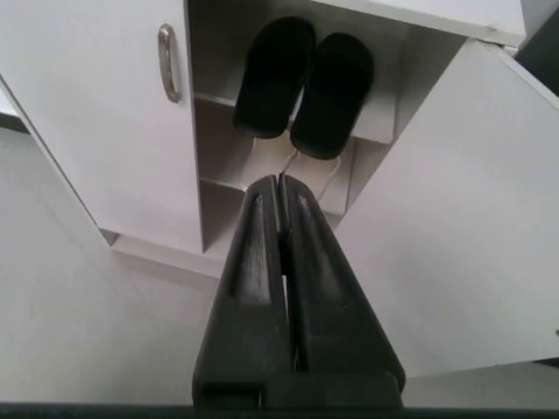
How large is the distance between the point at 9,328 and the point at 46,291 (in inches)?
4.28

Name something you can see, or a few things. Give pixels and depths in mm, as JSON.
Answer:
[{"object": "black slippers", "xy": [305, 82], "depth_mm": 533}]

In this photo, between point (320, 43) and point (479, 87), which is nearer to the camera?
point (479, 87)

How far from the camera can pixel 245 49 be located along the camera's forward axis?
56.3 cm

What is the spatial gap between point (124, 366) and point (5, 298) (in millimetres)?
339

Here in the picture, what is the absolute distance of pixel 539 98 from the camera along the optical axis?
1.035 feet

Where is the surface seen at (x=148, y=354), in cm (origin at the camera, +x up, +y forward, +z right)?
(-33.5, 85.2, -30.4)

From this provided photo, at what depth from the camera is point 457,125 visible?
38.0 cm

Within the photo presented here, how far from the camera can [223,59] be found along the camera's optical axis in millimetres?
556

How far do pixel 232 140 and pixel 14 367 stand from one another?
0.721 meters

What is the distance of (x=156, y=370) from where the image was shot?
2.775ft

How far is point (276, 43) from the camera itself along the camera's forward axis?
0.541 m

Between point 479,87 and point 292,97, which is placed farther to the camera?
point 292,97

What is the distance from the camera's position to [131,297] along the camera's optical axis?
2.935 feet

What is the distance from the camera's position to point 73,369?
0.834 m

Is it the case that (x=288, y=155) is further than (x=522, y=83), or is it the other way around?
(x=288, y=155)

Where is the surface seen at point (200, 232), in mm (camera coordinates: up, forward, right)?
(-49, 803, -171)

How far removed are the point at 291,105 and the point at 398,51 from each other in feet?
0.592
